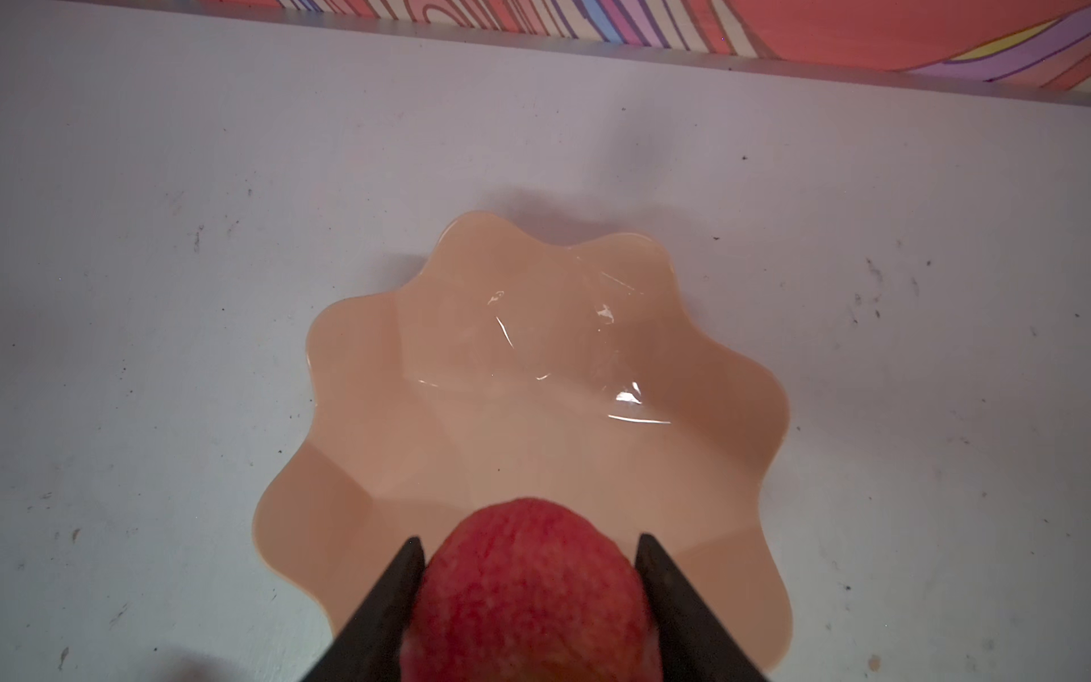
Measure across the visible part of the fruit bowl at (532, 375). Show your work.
Physical size ≈ 24.4 cm
Edge pixels: (314, 414), (775, 453)
Size in pixels = √((775 − 314)² + (453 − 414)²) = 463 px
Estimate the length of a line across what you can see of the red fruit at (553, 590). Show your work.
Physical size ≈ 4.4 cm
Edge pixels: (419, 590), (642, 590)
Size in pixels = 642 − 419 = 223 px
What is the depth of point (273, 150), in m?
0.320
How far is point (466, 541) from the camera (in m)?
0.078
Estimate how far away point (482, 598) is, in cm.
7.0
